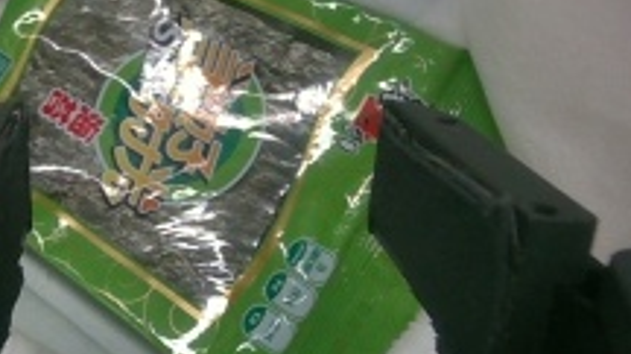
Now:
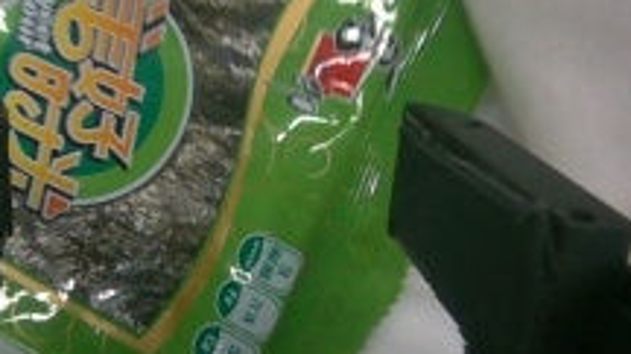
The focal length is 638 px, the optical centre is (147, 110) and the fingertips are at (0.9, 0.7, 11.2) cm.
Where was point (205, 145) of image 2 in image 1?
[268, 171]
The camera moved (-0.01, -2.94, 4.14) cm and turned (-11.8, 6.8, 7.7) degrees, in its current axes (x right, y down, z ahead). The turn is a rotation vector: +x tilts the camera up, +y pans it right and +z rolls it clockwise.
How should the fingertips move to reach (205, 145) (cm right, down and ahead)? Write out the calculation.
Match in image 1: (268, 171)
Lens distortion: small
With the camera's turn undone = (268, 171) rotated by (11.8, -6.8, -7.7) degrees = (189, 28)
Disparity in y = 28 - 145 = -117 px
Pixels from centre = 28 - 110 = -82 px
Depth = (focal length × move down - pixels from centre × move ahead) / disparity = (638 × (-2.94) - (-82) × 4.14) / (-117) = (-1875.72 - (-339.48)) / (-117) = -1536.24 / (-117) = 13.1 cm
Right of the camera = (x - centre x) × depth / focal length = (205 - 147) × 13.1 / 638 = 1.2 cm
Down from the camera = (y - centre y) × depth / focal length = (145 - 110) × 13.1 / 638 = 0.7 cm
From the fingertips = (right, down, depth) - fingertips = (1.2, 0.7, 13.1) - (0.9, 0.7, 11.2) = (0.3, 0.0, 1.9) cm
Between the fingers? no
